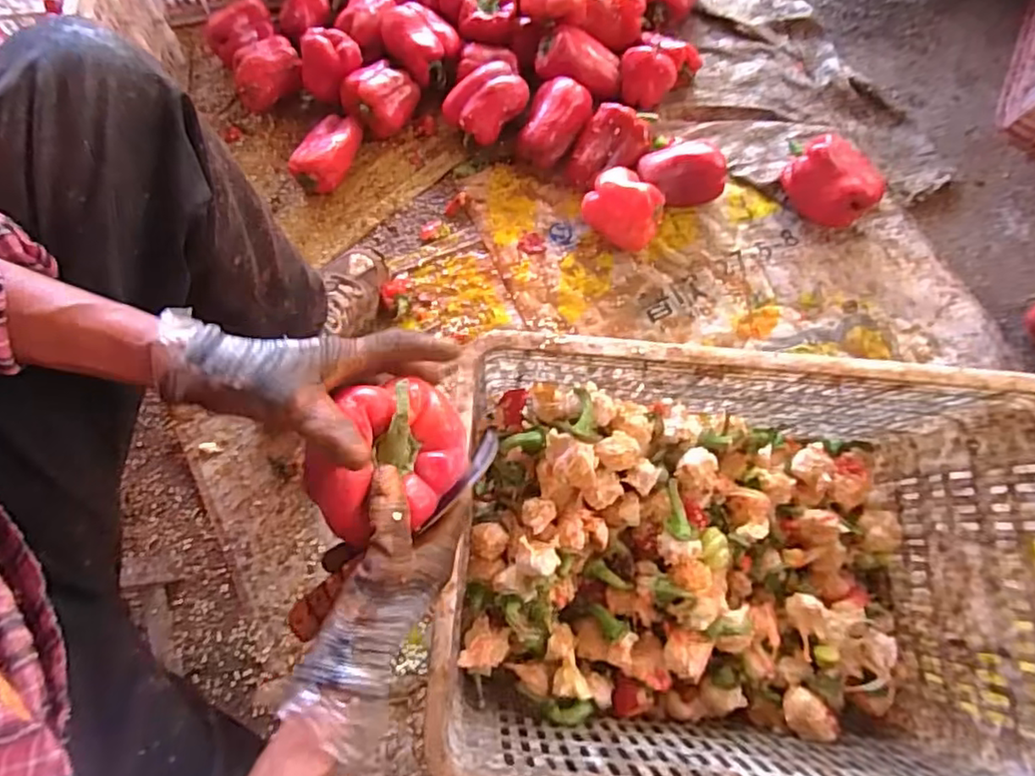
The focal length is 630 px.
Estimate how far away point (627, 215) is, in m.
0.82
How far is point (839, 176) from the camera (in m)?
0.83
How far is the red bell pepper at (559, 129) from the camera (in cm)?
91.4
